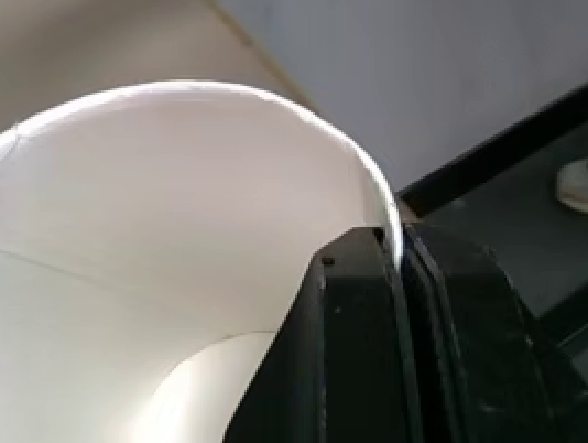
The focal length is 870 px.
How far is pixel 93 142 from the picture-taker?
0.109 metres

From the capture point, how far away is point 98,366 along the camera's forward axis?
13.9 centimetres

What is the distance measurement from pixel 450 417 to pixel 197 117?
54mm

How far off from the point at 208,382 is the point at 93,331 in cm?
2.7

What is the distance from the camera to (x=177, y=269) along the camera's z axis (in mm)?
136

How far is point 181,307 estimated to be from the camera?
0.145 m

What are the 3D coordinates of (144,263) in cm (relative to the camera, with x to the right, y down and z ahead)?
(-2.3, 0.6, 13.2)

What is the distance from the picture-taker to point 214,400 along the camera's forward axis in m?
0.153

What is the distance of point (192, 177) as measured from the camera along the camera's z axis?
4.59 inches

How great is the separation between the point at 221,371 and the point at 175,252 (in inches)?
1.21

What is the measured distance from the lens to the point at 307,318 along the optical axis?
0.242 ft

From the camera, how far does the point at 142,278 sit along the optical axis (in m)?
0.135

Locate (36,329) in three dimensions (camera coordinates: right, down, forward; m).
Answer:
(-0.037, 0.015, 0.125)

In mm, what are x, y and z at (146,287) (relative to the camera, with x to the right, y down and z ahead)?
(-23, 10, 137)

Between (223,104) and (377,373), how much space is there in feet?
0.145

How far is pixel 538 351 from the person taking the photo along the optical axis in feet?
0.230
